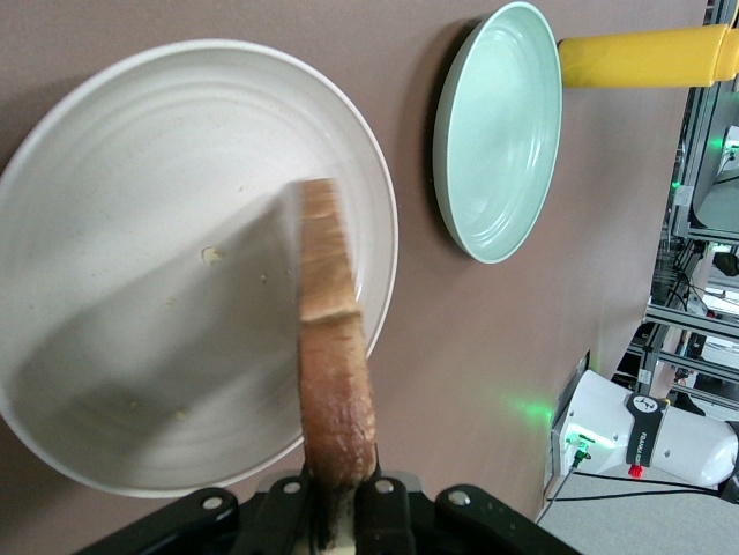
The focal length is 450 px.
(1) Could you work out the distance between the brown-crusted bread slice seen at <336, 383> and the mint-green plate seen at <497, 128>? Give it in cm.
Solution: 32.5 cm
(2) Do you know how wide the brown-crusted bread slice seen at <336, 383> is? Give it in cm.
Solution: 1.8 cm
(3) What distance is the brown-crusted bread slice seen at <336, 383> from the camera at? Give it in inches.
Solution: 4.4 in
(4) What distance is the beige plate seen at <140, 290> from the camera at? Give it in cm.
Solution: 17.8 cm
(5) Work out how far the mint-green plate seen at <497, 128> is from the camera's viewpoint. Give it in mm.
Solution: 375 mm
